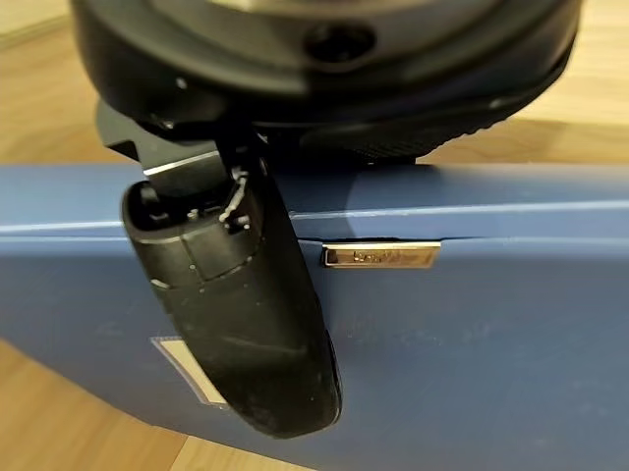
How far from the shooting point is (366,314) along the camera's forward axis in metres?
0.092

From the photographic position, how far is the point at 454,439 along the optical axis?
151 mm

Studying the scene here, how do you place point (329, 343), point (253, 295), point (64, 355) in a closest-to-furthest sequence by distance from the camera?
point (253, 295), point (329, 343), point (64, 355)

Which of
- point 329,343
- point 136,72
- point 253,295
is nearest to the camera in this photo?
point 136,72

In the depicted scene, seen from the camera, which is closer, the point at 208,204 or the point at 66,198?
the point at 208,204

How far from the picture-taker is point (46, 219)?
8.8 centimetres

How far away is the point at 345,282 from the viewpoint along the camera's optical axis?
8.4cm

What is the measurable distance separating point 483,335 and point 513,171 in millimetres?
53

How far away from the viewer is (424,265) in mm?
78

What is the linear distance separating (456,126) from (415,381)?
9.6cm

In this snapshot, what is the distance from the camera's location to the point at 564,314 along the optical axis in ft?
0.290

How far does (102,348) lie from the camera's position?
0.426 feet

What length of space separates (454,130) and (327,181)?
3.2 cm

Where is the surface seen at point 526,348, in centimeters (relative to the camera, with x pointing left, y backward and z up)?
(-7.1, -10.0, -3.5)

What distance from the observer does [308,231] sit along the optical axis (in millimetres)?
78

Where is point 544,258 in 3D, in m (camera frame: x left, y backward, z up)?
(-0.058, -0.075, -0.003)

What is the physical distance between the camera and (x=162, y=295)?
0.224 feet

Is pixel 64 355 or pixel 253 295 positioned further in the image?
pixel 64 355

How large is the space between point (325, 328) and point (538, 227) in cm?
6.2

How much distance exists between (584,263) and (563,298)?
0.015 meters

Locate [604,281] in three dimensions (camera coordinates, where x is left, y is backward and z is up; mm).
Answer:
(-76, -77, -9)

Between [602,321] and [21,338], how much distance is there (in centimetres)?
21.9

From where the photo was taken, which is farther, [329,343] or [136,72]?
[329,343]
